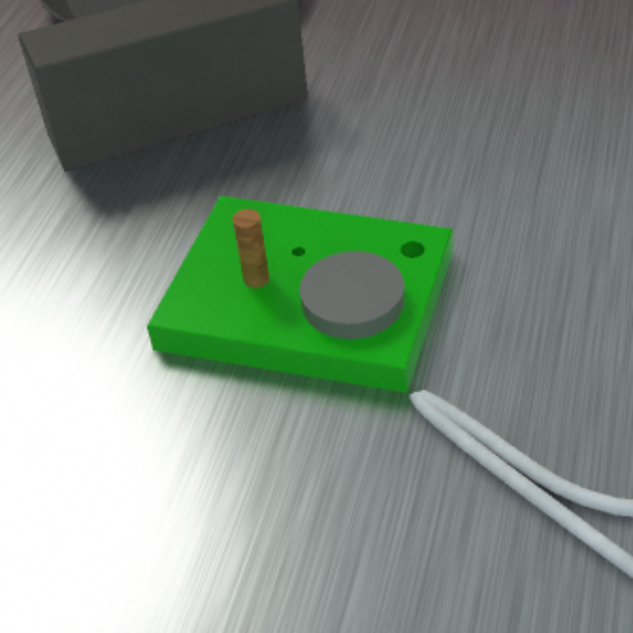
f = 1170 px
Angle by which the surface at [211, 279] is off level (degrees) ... 0
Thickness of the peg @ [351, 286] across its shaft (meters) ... 0.04
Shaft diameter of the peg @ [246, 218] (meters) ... 0.01
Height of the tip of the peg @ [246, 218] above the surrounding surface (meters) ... 0.03
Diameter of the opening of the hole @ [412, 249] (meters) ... 0.01
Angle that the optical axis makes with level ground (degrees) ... 45
